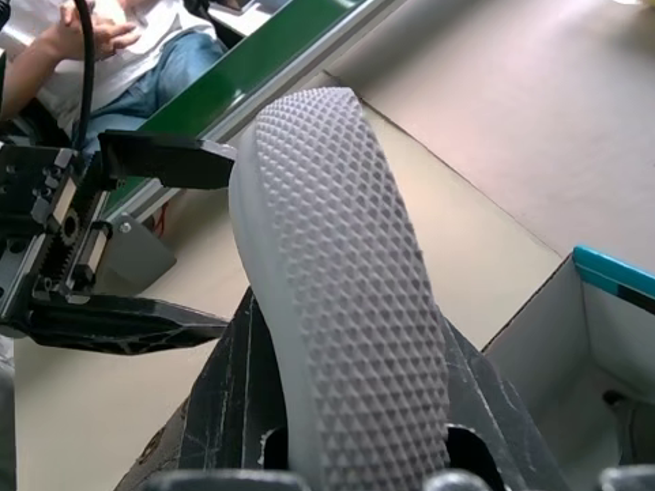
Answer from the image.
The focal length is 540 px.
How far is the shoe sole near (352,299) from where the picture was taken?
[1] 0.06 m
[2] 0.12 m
1
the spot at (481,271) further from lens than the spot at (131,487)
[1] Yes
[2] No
1
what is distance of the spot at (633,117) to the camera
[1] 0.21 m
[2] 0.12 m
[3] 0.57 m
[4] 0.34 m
4
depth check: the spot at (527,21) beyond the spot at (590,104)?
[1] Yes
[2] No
1
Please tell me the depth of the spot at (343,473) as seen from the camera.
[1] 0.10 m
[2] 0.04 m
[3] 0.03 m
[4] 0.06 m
4
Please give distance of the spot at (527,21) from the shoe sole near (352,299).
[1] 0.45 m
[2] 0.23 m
1
